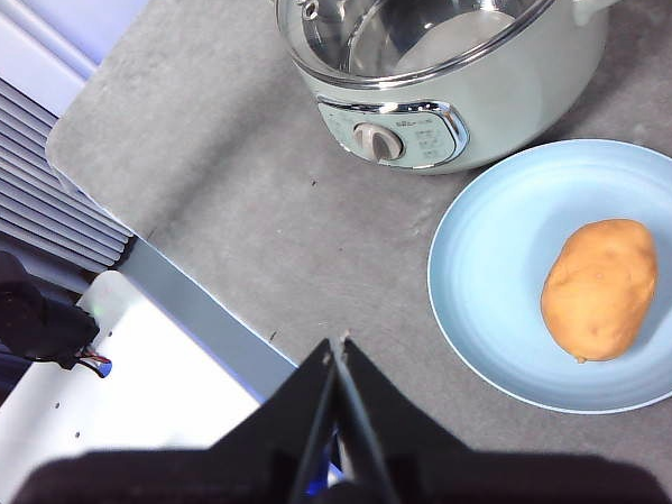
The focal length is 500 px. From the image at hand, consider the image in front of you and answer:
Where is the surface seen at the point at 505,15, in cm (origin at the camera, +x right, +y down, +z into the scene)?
(15.7, -21.9, 47.1)

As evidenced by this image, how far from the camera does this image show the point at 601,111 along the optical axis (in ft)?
1.349

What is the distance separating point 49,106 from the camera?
1368mm

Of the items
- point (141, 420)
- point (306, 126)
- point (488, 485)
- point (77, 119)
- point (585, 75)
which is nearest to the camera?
point (488, 485)

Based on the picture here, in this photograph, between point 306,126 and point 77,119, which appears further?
point 77,119

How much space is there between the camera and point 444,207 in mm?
439

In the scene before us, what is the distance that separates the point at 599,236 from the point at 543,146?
101 mm

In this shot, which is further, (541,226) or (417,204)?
(417,204)

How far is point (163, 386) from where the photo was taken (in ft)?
1.611

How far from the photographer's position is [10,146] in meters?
1.332

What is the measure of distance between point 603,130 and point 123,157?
0.549 m

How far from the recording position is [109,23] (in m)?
1.370

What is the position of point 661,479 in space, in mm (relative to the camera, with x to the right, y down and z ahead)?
(198, 139, 307)

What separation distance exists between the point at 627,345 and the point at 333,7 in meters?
0.357

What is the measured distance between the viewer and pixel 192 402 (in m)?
0.472

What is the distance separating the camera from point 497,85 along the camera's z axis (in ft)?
1.113

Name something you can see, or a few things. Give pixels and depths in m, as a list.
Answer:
- steamer (530,71): 0.340 m

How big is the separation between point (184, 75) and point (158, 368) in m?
0.387
